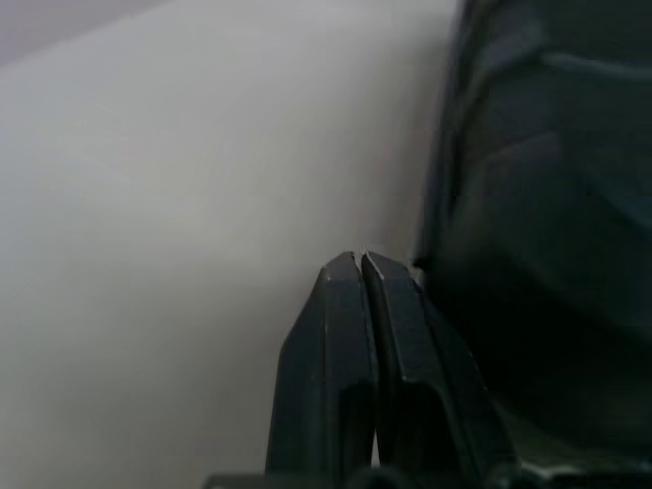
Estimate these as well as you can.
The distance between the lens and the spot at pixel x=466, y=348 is 65 millimeters.
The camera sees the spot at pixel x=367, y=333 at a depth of 65 millimeters.
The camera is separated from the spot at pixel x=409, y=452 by 62 millimeters.
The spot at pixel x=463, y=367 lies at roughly 63 millimeters from the camera.
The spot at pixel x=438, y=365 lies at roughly 61 millimeters from the camera.
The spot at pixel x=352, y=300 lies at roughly 69 millimeters from the camera.
